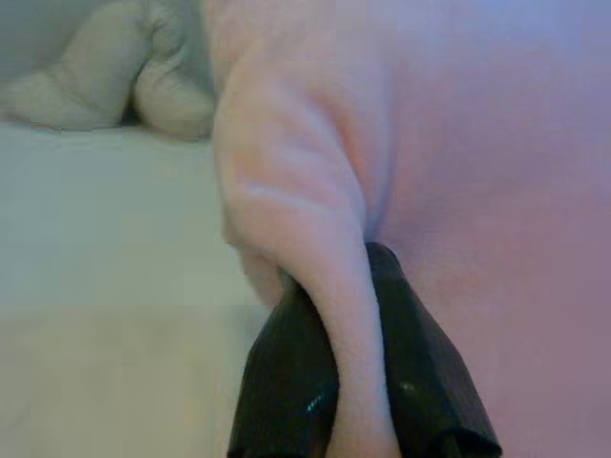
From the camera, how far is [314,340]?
0.06m

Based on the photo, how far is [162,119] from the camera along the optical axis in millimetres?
867

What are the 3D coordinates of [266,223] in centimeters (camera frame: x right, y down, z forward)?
(-0.8, -0.1, 7.2)

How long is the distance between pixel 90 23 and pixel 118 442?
86.2 centimetres

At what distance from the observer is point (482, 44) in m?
0.10

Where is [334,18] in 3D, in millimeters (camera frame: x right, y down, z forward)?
(7, -54, 99)

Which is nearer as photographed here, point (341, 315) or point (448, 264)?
point (341, 315)

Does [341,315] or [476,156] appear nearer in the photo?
[341,315]

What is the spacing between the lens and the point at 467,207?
0.10 meters

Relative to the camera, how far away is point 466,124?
102 millimetres

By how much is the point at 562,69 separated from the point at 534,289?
2.44 inches

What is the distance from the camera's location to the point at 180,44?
888 millimetres

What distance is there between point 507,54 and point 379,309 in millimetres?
83

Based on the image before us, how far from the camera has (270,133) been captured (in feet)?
0.28

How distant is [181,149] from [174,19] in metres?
0.29

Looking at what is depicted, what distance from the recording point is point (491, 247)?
0.10m

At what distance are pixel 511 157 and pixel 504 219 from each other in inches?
0.67

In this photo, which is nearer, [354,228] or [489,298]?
[354,228]

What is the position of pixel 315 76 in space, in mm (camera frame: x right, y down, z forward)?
(2, -35, 90)

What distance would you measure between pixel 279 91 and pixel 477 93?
53 mm

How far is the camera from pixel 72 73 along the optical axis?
2.701 feet
